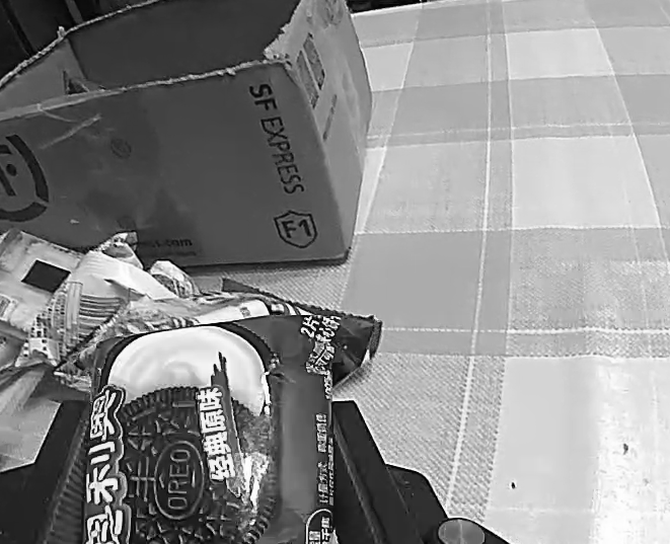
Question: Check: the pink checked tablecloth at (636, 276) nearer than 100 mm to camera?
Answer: nope

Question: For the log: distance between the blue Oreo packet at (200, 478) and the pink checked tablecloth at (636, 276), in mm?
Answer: roughly 244 mm

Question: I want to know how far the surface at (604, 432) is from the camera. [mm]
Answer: roughly 221 mm

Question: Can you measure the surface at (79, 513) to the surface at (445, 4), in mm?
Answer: roughly 577 mm

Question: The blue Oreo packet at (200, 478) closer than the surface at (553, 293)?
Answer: yep

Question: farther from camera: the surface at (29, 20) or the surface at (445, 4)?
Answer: the surface at (29, 20)

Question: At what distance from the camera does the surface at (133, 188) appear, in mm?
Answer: roughly 306 mm

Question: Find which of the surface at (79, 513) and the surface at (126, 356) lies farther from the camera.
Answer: the surface at (126, 356)

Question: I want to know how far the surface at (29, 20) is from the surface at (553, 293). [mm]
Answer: roughly 2501 mm

